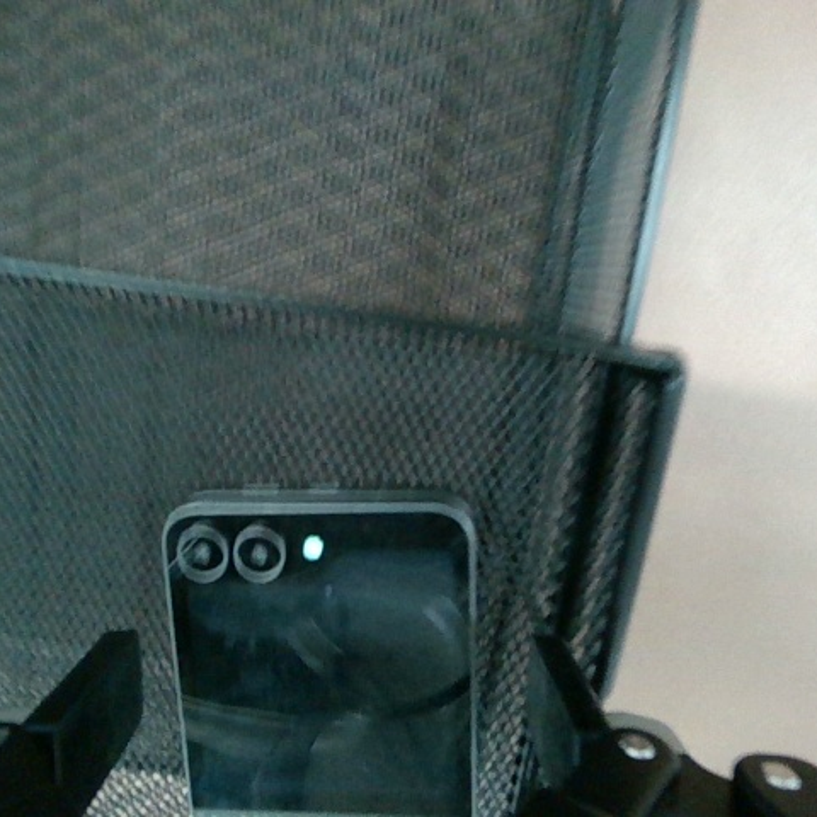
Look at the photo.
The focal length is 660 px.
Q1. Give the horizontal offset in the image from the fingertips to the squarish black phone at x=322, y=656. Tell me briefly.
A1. About 0.4cm left.

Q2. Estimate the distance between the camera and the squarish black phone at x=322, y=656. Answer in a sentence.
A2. The squarish black phone at x=322, y=656 sits about 15.5cm away.

